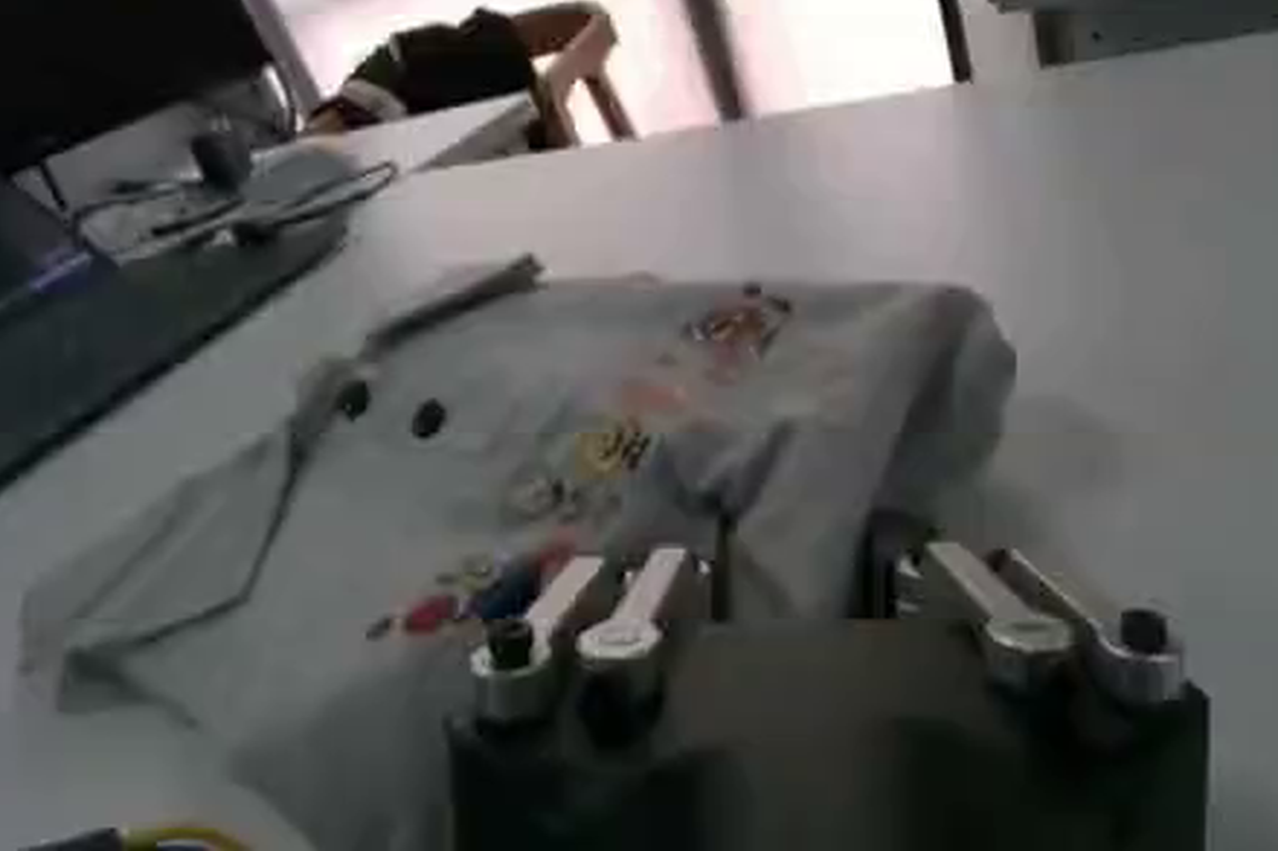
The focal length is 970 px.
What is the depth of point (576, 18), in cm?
177.1
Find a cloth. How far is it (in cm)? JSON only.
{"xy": [829, 425], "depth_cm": 22.3}
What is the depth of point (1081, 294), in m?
0.32
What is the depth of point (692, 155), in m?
0.59
